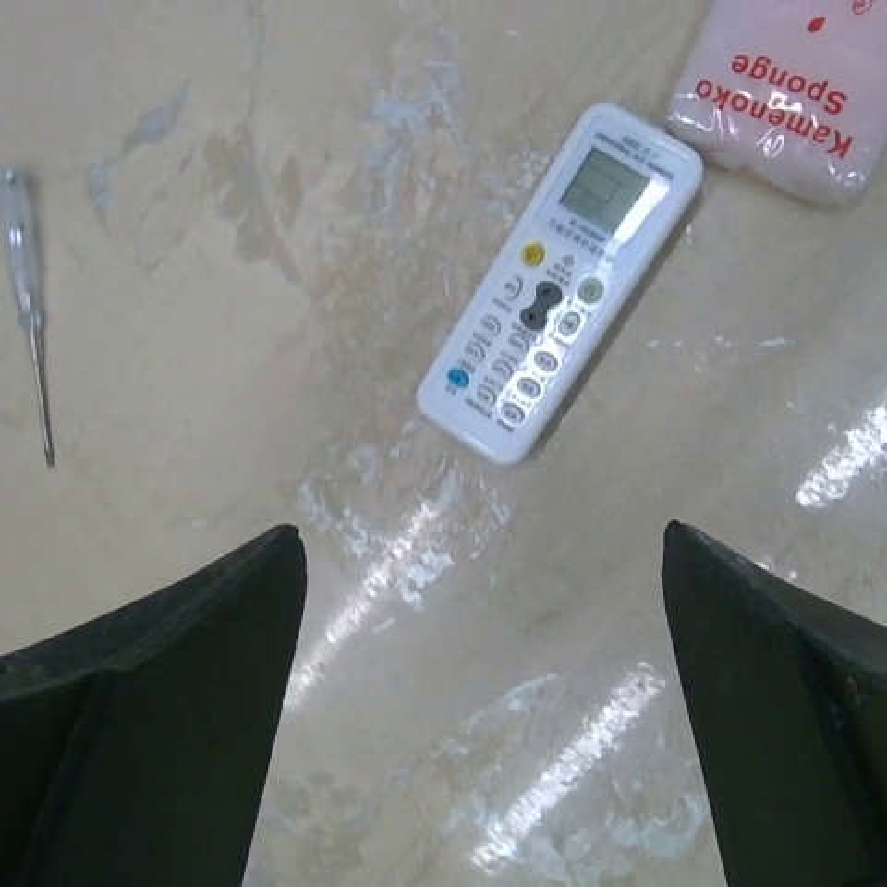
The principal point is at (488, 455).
With x forward, y left, z up as the camera axes, give the position of the pink plastic packet relative to the gripper's fingertips in cm.
8.4, -10.1, 13.6

Relative to the gripper's fingertips, what are the x, y and z of the remote control? Camera axes x forward, y left, z up; units cm.
10.4, -4.9, 11.4

